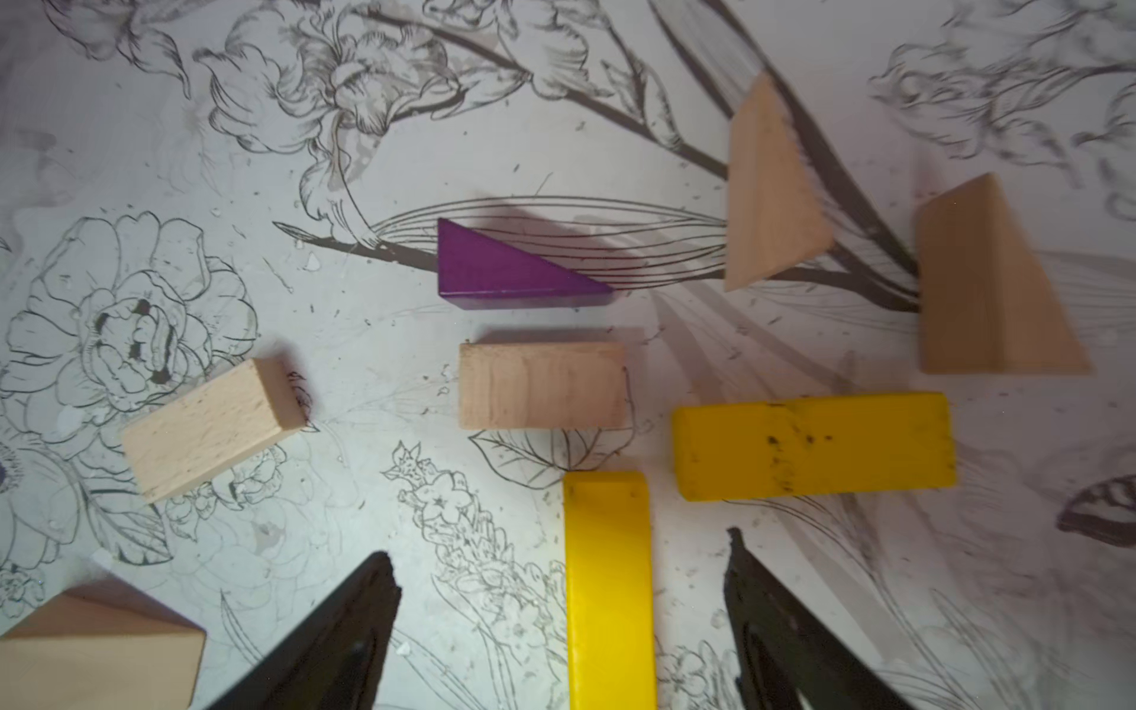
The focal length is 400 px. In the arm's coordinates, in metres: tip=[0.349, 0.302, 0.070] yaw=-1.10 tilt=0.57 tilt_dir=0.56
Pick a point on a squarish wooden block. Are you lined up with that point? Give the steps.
Squarish wooden block: at (540, 383)
Going straight down, the gripper lands at: (569, 517)
Offset right in the picture ≈ -0.011 m
Offset up in the picture ≈ 0.044 m
Picture right, in the arm's axes = (cos(yaw), sin(yaw)) = (cos(-1.10), sin(-1.10)) = (0.454, -0.891)
Picture up, in the arm's axes = (-sin(yaw), cos(yaw)) = (0.891, 0.454)
Move = offset right × picture right + offset up × picture up = -0.011 × (0.454, -0.891) + 0.044 × (0.891, 0.454) = (0.034, 0.030) m
Goal = tip + move = (0.349, 0.302) + (0.034, 0.030) = (0.383, 0.332) m
Length of the move = √(0.034² + 0.030²) = 0.045 m
Lined up (within 0.02 m)? 0.045 ≥ 0.02, so no
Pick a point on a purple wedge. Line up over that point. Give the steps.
Purple wedge: at (497, 271)
Going straight down, the gripper lands at: (569, 517)
Offset right in the picture ≈ -0.023 m
Offset up in the picture ≈ 0.078 m
Picture right, in the arm's axes = (cos(yaw), sin(yaw)) = (cos(-1.10), sin(-1.10)) = (0.454, -0.891)
Picture up, in the arm's axes = (-sin(yaw), cos(yaw)) = (0.891, 0.454)
Move = offset right × picture right + offset up × picture up = -0.023 × (0.454, -0.891) + 0.078 × (0.891, 0.454) = (0.059, 0.056) m
Goal = tip + move = (0.349, 0.302) + (0.059, 0.056) = (0.408, 0.358) m
Length of the move = √(0.059² + 0.056²) = 0.081 m
Lined up before the move (within 0.02 m)? 0.081 ≥ 0.02, so no
